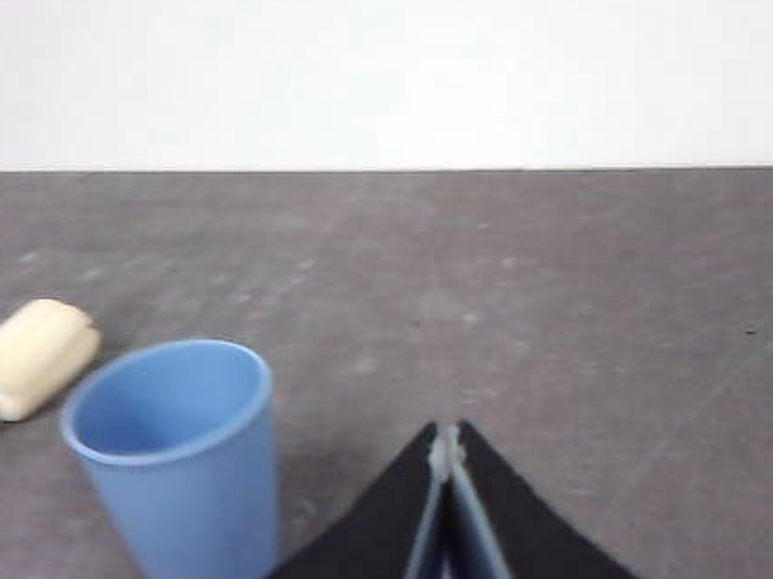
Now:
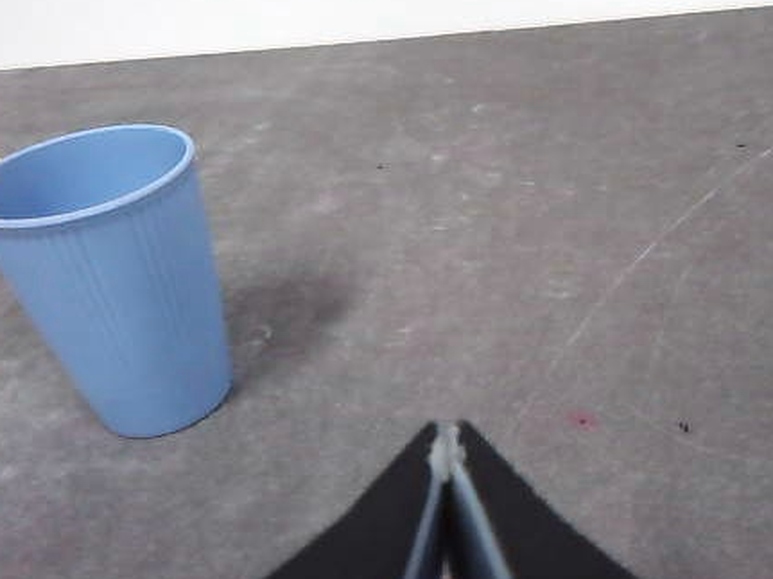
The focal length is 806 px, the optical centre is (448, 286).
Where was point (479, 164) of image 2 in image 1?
[508, 329]
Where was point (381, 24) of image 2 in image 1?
[419, 156]
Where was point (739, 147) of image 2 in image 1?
[749, 335]
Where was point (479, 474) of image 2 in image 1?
on the gripper
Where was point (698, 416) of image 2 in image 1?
out of view
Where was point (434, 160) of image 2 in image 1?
[467, 321]
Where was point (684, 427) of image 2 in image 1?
out of view
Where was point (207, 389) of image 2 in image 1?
out of view
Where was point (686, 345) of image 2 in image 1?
[691, 561]
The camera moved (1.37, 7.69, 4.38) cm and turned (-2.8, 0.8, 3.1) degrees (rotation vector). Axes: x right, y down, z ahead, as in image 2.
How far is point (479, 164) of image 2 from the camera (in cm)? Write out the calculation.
Same point in image 1: (508, 329)
Lens distortion: small
With the camera's turn undone = (508, 329) rotated by (2.8, -0.8, -3.1) degrees = (498, 287)
Disparity in y = 287 - 164 = 123 px
Pixels from centre = 287 - 286 = 1 px
Depth = (focal length × move down - pixels from centre × move ahead) / disparity = (806 × 7.69 - 1 × 4.38) / 123 = (6198.14 - 4.38) / 123 = 6193.76 / 123 = 50.4 cm
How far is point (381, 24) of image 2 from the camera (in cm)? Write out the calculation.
Same point in image 1: (419, 156)
Lens distortion: small
With the camera's turn undone = (419, 156) rotated by (2.8, -0.8, -3.1) degrees = (399, 117)
Disparity in y = 117 - 24 = 93 px
Pixels from centre = 117 - 286 = -169 px
Depth = (focal length × move down - pixels from centre × move ahead) / disparity = (806 × 7.69 - (-169) × 4.38) / 93 = (6198.14 - (-740.22)) / 93 = 6938.36 / 93 = 74.6 cm
